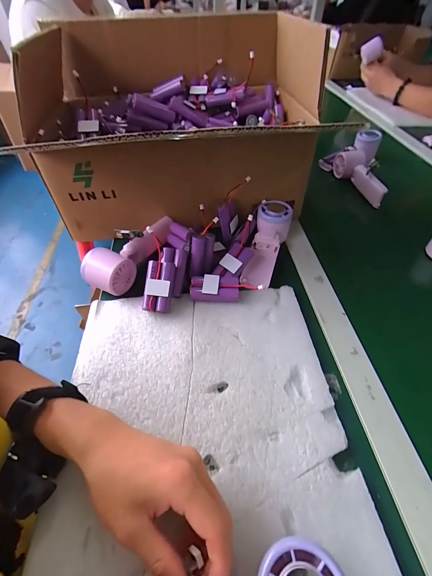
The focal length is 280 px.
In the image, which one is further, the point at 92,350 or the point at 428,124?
the point at 428,124

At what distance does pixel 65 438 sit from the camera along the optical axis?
0.732 ft

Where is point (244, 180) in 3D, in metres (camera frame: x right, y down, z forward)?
(0.043, -0.166, 0.433)

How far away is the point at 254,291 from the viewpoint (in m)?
0.395

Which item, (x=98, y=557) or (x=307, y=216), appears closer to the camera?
(x=98, y=557)

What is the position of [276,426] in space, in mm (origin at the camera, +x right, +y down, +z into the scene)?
(60, 138, 280)

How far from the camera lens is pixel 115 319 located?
374mm

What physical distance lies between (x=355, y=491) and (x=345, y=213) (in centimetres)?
58.4

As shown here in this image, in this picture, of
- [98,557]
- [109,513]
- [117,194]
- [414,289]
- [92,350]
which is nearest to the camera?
[109,513]

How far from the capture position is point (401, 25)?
1273 mm

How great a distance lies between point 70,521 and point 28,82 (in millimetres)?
641

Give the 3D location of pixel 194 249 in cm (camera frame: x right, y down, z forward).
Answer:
(-3.0, -5.4, 39.2)

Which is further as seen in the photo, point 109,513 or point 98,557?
point 98,557

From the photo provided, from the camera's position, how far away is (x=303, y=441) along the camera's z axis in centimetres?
26.9

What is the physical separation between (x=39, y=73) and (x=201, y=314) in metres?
0.501

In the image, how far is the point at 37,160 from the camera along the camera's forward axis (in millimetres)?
385

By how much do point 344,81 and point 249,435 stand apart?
4.836 ft

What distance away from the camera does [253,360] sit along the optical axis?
329mm

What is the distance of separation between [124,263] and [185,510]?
288 mm

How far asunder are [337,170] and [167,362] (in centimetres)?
57.5

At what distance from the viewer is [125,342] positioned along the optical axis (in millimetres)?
347

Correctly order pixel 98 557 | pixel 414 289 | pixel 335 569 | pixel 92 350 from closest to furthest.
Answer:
pixel 335 569, pixel 98 557, pixel 92 350, pixel 414 289

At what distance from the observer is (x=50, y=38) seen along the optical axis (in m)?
0.437
